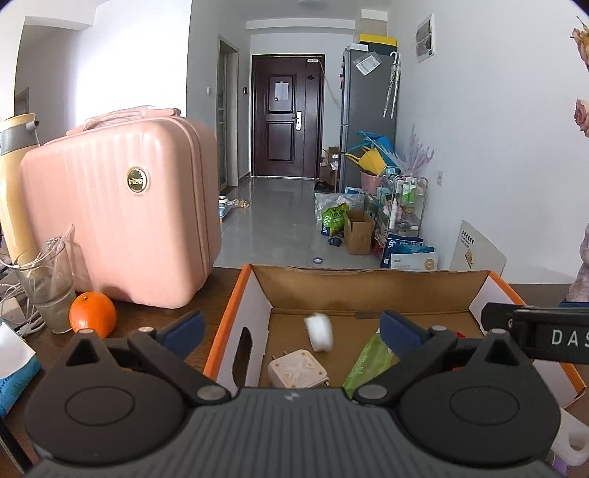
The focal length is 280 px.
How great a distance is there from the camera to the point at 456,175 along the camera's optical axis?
1299 millimetres

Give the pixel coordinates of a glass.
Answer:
[50, 290]

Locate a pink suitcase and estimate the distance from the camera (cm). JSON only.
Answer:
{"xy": [122, 220], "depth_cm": 26.5}

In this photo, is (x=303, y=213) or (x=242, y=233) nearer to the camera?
(x=242, y=233)

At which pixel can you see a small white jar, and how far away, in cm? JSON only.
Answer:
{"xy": [319, 332], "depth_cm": 29.0}

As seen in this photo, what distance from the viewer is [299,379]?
0.702 ft

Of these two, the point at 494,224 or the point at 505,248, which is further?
the point at 494,224

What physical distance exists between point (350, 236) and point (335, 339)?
6.117 feet

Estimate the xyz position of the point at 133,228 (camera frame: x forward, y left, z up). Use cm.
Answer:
(26.9, 17.7, 1.9)

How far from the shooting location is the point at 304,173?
4.521 m

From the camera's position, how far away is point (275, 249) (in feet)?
7.409

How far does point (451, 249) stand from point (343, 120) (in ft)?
5.989

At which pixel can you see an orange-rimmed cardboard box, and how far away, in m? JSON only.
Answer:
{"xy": [254, 305], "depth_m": 0.291}

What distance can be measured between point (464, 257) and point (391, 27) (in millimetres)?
2793

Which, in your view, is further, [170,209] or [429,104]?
[429,104]

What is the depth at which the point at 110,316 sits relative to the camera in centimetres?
27.1

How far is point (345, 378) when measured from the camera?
25.1cm

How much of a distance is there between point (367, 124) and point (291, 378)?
2.791m

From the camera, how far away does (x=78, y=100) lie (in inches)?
82.92

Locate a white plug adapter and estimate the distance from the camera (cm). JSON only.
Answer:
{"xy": [297, 373], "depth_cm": 22.0}

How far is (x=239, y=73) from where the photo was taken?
337.0cm

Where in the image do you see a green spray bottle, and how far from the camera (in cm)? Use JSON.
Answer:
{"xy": [368, 361], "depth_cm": 23.7}

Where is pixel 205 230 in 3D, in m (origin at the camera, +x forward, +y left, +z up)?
(0.334, 0.110, 0.018)
